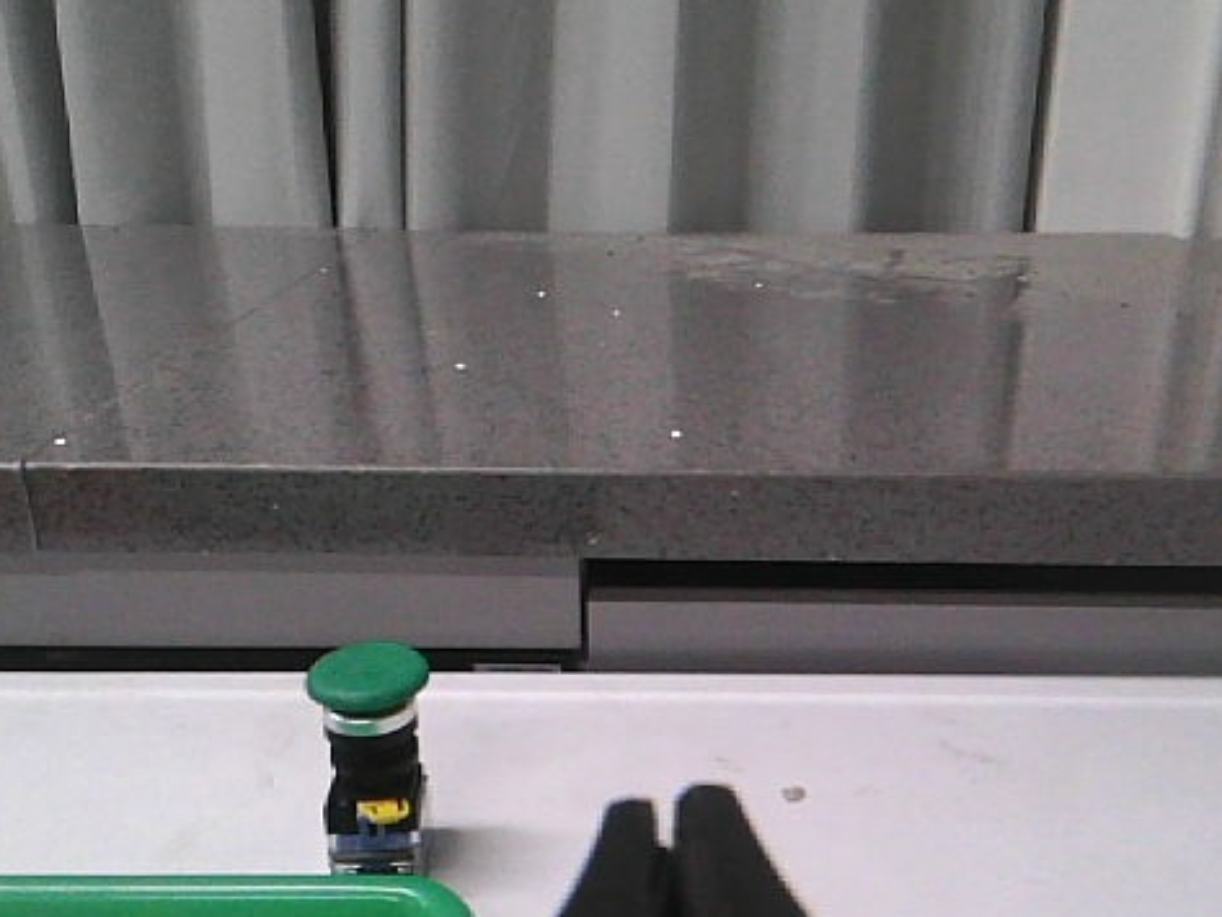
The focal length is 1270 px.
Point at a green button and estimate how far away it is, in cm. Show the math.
Pixel: (365, 680)
Edges: (308, 679), (427, 679)
Size in the image = 427 - 308 = 119 px
Real size ~ 3.7 cm
Distance = focal length * real size / size in the image = 1270 * 3.7 / 119 = 39.5 cm
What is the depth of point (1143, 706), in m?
0.541
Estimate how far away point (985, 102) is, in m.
1.066
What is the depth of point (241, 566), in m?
0.551
